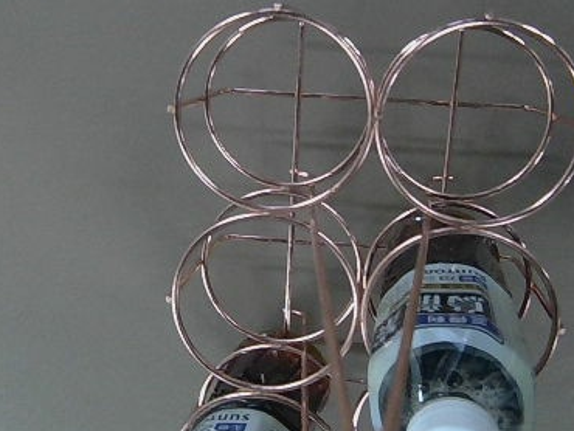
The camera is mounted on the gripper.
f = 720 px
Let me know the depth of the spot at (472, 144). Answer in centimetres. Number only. 45.8
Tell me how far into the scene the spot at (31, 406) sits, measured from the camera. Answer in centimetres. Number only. 50.3
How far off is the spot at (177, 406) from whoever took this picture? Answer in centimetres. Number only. 49.2
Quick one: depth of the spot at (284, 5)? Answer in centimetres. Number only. 46.0
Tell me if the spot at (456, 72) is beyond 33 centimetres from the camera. Yes
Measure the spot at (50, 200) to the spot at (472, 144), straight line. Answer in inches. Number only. 11.1
